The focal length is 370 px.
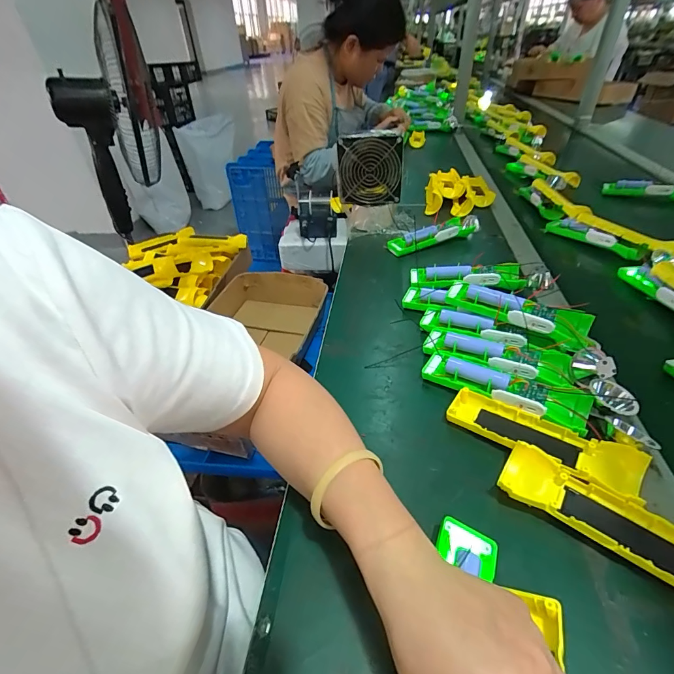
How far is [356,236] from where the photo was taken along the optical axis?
73.3 cm

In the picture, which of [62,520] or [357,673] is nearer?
[62,520]

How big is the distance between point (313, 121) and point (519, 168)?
60.1 cm

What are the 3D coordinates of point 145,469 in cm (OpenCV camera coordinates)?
(-10.3, 7.1, 20.0)

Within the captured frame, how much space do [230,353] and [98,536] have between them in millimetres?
137

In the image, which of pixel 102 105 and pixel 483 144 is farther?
pixel 483 144

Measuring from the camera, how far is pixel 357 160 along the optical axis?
68.8cm

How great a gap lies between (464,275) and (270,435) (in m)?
0.39

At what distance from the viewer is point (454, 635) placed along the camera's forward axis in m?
0.18

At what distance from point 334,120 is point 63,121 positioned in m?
0.75

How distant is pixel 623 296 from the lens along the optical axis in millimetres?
593

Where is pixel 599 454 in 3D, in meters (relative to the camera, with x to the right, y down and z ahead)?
(0.233, 0.104, 0.329)

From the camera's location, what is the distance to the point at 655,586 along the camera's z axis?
26.5cm

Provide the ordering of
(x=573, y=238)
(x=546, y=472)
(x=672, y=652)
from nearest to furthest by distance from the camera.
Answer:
(x=672, y=652)
(x=546, y=472)
(x=573, y=238)

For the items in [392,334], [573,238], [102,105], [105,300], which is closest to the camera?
[105,300]

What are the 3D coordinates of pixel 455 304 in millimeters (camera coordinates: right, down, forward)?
(151, -42, 473)

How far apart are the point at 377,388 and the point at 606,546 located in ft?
0.77

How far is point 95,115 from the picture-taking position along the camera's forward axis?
3.169ft

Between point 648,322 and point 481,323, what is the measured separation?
0.30 meters

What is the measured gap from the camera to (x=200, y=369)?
256 millimetres

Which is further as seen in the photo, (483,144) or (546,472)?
(483,144)

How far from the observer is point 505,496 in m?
0.32

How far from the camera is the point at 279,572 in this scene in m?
0.29
